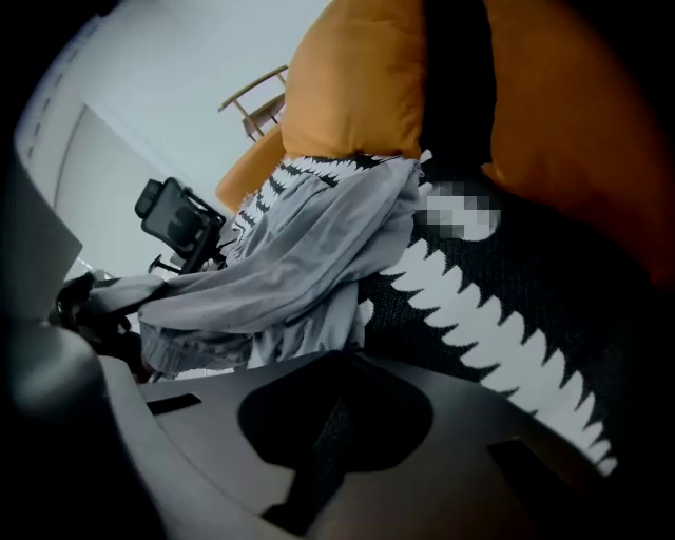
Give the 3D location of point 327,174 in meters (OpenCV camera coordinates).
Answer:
(-0.023, -0.175, 0.260)

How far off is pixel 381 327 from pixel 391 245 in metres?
0.07

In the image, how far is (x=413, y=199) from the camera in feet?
0.47

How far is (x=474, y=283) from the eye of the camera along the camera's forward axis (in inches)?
3.51

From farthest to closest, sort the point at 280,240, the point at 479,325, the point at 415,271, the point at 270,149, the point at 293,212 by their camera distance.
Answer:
the point at 270,149
the point at 293,212
the point at 280,240
the point at 415,271
the point at 479,325

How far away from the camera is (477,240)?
9.9cm

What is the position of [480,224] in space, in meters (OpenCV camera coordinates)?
(0.113, -0.039, 0.102)

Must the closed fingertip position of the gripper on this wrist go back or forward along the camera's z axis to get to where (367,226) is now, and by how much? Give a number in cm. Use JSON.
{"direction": "forward", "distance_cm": 2.9}

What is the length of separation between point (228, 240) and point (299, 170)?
4.596 ft

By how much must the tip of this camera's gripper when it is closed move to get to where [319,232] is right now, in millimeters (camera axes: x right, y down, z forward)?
(-13, -90, 40)

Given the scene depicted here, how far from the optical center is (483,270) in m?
0.09

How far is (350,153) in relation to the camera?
24.4 centimetres

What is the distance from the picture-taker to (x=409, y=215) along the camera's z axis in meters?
0.14

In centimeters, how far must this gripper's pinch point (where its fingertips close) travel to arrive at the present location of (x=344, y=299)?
4.3

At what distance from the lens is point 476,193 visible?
0.11 metres

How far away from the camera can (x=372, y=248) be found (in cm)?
14.0

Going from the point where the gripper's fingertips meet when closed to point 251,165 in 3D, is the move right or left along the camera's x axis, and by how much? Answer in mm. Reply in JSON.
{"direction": "left", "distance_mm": 354}

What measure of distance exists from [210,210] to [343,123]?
55.69 inches

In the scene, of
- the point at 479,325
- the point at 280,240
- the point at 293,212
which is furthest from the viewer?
the point at 293,212

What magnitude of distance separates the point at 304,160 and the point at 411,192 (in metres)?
0.36

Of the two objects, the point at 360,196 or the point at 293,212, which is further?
the point at 293,212

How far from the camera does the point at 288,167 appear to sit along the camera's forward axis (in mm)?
412

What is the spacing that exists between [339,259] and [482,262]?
11.2 cm

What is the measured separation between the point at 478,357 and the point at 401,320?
5.4cm

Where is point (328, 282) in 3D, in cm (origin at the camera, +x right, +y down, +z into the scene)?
(-1.0, 0.9, 13.6)

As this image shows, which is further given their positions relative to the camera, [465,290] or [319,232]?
[319,232]
